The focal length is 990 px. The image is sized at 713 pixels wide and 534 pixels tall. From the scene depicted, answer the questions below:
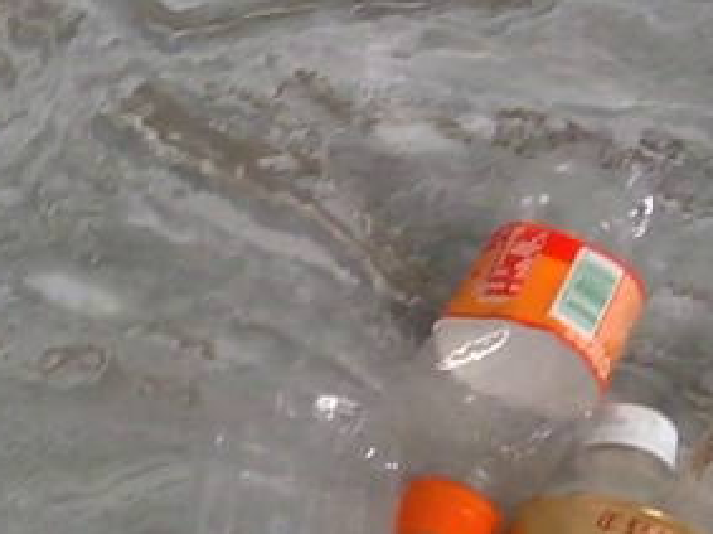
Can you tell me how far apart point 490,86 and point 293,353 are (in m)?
0.166

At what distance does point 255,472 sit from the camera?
0.321 metres

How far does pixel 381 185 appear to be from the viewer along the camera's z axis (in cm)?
39.6

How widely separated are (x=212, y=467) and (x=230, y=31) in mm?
189

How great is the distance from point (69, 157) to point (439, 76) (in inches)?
6.52

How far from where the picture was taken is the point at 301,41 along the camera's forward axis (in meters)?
0.422

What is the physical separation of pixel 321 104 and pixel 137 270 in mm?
111

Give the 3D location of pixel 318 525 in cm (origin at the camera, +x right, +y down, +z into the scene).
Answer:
(-1.2, 8.3, 31.8)

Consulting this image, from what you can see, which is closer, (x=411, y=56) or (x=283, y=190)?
(x=283, y=190)

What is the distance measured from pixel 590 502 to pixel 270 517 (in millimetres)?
101

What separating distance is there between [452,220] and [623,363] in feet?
0.286

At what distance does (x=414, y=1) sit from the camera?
45.5 centimetres

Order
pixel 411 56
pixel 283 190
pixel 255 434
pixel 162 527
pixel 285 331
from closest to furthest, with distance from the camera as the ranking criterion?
1. pixel 162 527
2. pixel 255 434
3. pixel 285 331
4. pixel 283 190
5. pixel 411 56

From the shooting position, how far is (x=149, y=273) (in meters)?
0.347

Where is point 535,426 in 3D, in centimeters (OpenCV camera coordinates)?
(5.5, 4.9, 30.6)

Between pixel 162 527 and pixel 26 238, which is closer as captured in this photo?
pixel 162 527

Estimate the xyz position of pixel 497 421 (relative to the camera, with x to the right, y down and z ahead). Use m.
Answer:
(0.044, 0.048, 0.306)

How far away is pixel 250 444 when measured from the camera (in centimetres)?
32.5

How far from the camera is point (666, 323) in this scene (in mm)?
401

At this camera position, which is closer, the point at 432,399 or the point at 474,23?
the point at 432,399

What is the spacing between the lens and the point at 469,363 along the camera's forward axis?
31.5 cm

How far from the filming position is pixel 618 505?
0.281 meters

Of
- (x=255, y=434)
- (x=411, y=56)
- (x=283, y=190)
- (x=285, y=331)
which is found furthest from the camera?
(x=411, y=56)
